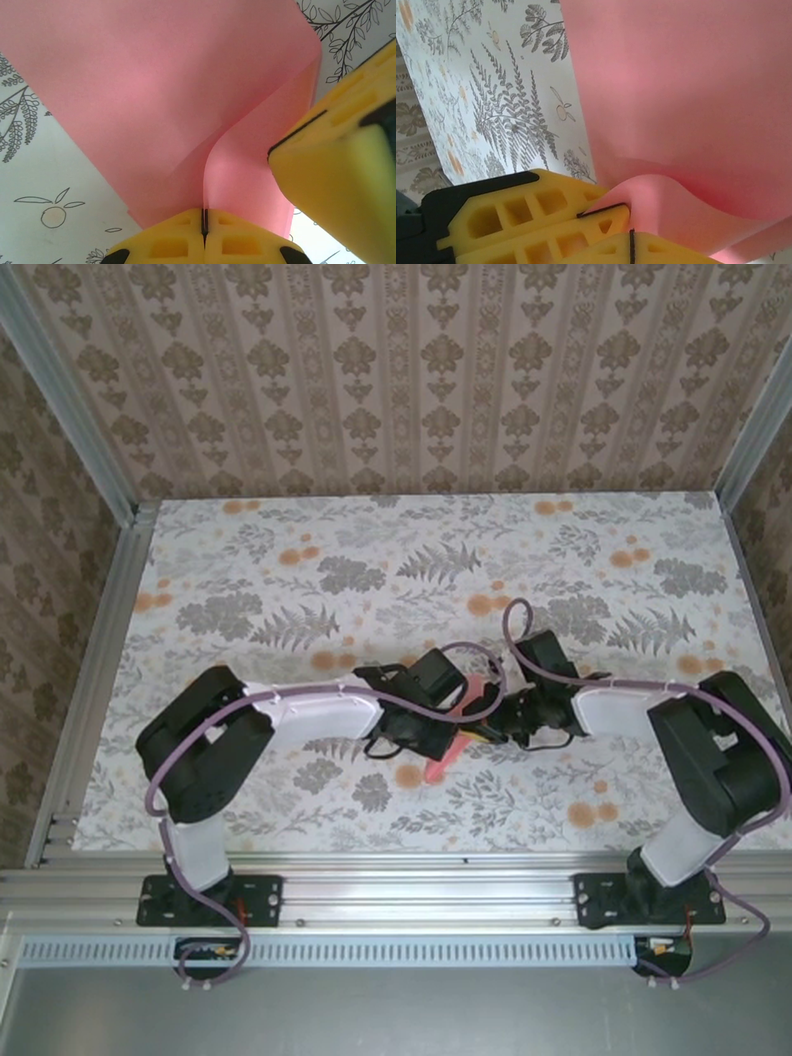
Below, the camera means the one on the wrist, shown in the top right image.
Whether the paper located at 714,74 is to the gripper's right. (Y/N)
Y
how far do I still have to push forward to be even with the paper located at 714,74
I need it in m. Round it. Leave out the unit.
0.01
